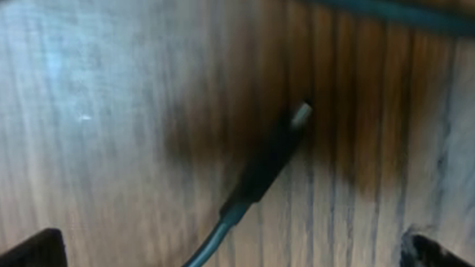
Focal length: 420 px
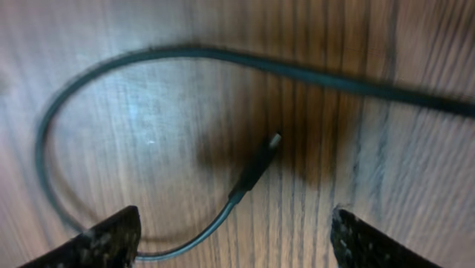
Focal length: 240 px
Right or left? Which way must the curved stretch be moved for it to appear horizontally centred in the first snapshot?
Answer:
left
